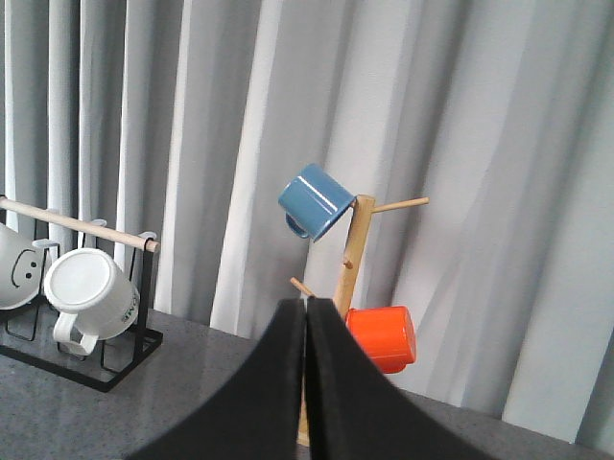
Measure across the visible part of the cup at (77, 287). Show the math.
Physical span ≈ 11.7 cm
Endpoints: (58, 258), (110, 337)
Apparent span = √((110 - 58)² + (337 - 258)²) = 95 px
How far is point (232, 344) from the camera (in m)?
0.727
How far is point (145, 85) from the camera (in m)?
0.695
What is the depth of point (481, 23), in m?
0.562
